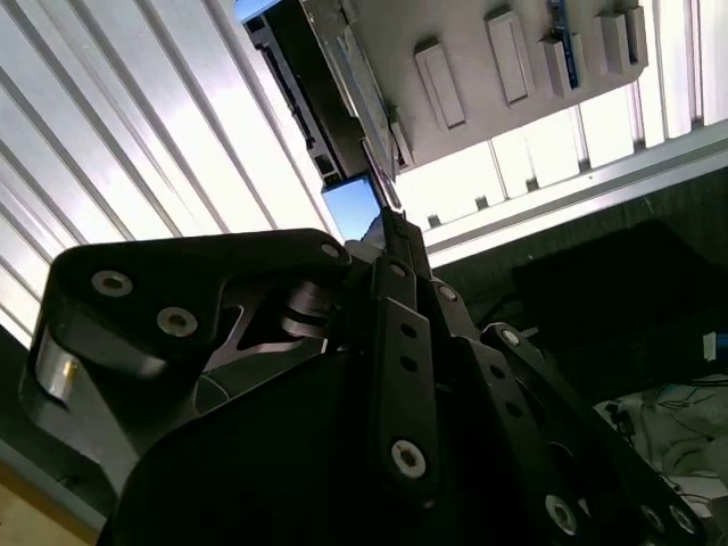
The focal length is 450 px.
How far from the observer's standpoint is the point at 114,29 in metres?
0.293

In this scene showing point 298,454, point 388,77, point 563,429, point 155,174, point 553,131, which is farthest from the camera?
point 155,174

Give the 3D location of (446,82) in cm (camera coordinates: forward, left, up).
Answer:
(29.2, -5.4, 12.2)

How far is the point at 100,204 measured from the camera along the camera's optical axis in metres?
0.360

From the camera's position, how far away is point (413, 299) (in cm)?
10.8

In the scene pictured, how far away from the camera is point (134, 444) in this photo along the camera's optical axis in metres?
0.066

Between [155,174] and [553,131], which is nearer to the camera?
[553,131]

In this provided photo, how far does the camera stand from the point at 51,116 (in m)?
0.323

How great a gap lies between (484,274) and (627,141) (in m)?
1.029

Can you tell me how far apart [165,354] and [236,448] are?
0.019 meters

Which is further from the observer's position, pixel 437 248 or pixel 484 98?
pixel 437 248

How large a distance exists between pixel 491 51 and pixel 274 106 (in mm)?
150

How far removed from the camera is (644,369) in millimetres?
1067

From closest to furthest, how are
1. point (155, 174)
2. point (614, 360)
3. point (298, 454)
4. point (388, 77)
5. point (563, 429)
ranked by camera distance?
point (298, 454)
point (563, 429)
point (388, 77)
point (155, 174)
point (614, 360)

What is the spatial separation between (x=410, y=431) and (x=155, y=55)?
324mm

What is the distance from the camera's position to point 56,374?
0.246ft

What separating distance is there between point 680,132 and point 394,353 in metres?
0.345

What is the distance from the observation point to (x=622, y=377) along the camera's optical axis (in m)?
1.089

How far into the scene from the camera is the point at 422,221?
14.32 inches

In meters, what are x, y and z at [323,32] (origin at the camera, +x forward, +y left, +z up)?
(0.164, 0.014, 0.087)

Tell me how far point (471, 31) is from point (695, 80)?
159mm

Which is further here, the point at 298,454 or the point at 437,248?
the point at 437,248

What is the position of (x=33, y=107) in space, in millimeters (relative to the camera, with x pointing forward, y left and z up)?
(320, 236, 117)
